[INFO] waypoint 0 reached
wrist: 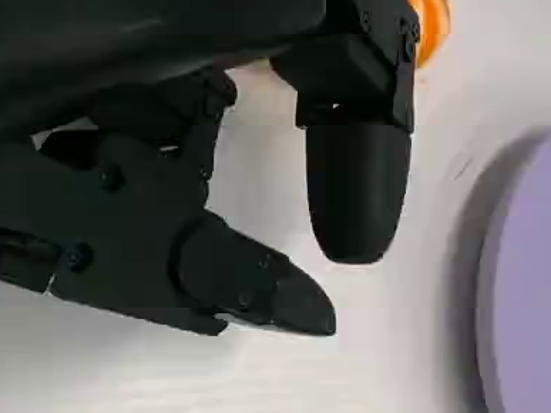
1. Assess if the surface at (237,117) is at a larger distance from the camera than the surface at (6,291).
yes
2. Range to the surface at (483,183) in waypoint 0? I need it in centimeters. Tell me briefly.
It's 24.6 cm away.
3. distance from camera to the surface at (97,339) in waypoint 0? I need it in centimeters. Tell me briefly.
About 16.9 cm.
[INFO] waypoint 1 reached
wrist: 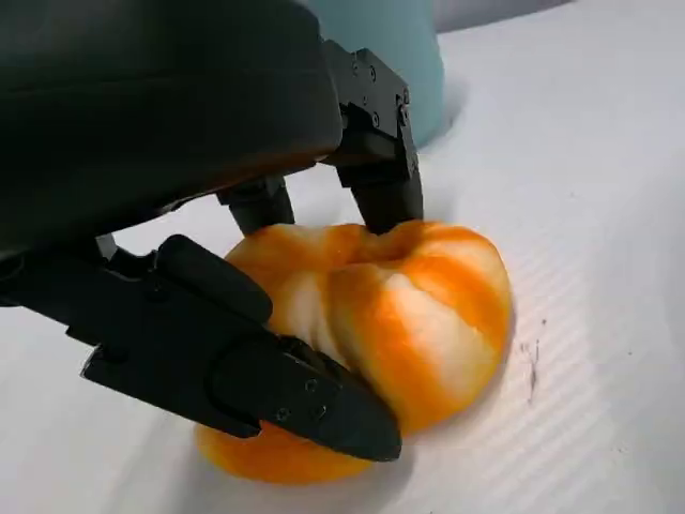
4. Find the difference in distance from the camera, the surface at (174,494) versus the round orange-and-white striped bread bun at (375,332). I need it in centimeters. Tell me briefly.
3.2 cm, approximately.
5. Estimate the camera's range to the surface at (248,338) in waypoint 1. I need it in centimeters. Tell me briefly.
Somewhere near 8.4 cm.
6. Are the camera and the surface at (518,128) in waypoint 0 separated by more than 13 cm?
yes
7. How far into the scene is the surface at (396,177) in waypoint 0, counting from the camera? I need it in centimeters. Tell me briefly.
Estimated at 13.6 cm.
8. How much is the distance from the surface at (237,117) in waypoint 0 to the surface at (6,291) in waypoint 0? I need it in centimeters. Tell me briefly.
My estimate is 8.8 cm.
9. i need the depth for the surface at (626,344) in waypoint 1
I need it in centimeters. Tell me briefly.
Close to 11.9 cm.
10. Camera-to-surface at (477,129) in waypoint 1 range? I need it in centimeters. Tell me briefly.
Its depth is about 22.4 cm.
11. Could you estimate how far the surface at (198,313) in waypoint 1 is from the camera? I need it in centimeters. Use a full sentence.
The camera is 8.1 cm from the surface at (198,313) in waypoint 1.
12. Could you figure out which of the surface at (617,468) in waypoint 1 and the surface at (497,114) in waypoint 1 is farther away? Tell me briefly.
The farther one is the surface at (497,114) in waypoint 1.
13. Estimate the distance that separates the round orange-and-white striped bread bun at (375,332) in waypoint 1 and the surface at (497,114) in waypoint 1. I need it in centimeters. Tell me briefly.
Approximately 17.2 cm.
